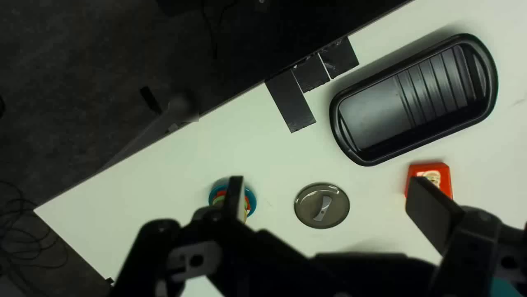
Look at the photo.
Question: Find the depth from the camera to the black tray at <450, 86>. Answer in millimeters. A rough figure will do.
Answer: 495mm

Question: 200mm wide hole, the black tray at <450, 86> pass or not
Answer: Yep

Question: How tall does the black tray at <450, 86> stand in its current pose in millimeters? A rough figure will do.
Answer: 30mm

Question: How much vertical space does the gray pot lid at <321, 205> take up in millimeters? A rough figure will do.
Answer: 16mm

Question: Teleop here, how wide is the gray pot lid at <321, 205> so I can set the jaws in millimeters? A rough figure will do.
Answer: 112mm

